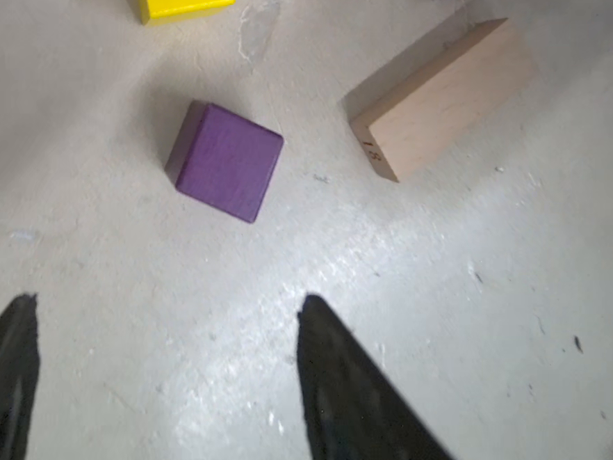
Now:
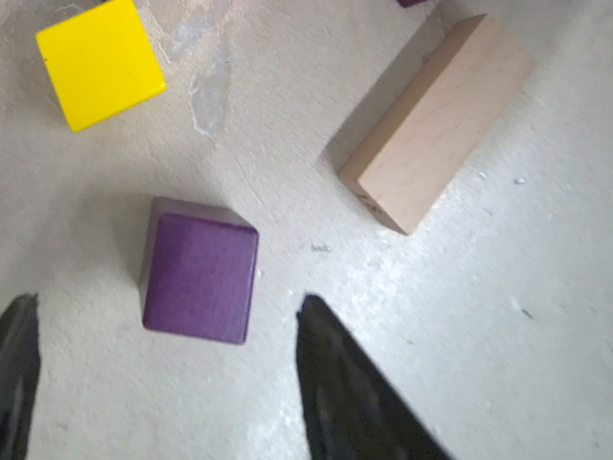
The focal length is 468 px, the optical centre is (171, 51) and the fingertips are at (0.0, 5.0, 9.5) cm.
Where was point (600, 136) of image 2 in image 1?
[575, 149]
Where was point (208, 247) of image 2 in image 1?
[241, 139]
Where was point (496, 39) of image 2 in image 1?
[511, 42]
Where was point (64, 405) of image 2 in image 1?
[84, 247]
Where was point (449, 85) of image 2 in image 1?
[463, 69]
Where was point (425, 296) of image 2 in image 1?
[398, 240]
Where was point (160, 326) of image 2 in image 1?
[188, 191]
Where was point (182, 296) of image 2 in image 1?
[212, 172]
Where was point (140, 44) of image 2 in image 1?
out of view
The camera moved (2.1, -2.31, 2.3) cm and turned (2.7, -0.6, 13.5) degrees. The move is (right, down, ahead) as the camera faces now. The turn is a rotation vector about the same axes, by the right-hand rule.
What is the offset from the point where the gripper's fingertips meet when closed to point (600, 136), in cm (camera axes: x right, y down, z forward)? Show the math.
In image 1: (575, 149)
Lens distortion: small
Corrected for the turn = (575, 149) rotated by (-2.7, 0.6, -13.5) degrees = (601, 73)
Shift in y = 73 - 136 = -63 px
Pixels from centre = 73 - 51 = 22 px
Depth = (focal length × move down - pixels from centre × move ahead) / shift = (468 × (-2.31) - 22 × 2.3) / (-63) = (-1081.08 - 50.6) / (-63) = -1131.68 / (-63) = 18.0 cm
Right of the camera ≈ 16.6 cm
Down from the camera ≈ 3.1 cm
From the fingertips = (right, down, depth) - fingertips = (16.6, 3.1, 18.0) - (0.0, 5.0, 9.5) = (16.6, -1.9, 8.5) cm
Is that point where the fingertips would close? no
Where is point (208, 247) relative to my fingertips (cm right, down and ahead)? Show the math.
In image 1: (241, 139)
Lens distortion: small
Corrected for the turn = (241, 139) rotated by (-2.7, 0.6, -13.5) degrees = (268, 142)
Shift in y = 142 - 247 = -105 px
Pixels from centre = 142 - 51 = 91 px
Depth = (focal length × move down - pixels from centre × move ahead) / shift = (468 × (-2.31) - 91 × 2.3) / (-105) = (-1081.08 - 209.3) / (-105) = -1290.38 / (-105) = 12.3 cm
Right of the camera ≈ 1.0 cm
Down from the camera ≈ 4.8 cm
From the fingertips = (right, down, depth) - fingertips = (1.0, 4.8, 12.3) - (0.0, 5.0, 9.5) = (1.0, -0.2, 2.8) cm
Is that point where the fingertips would close? no
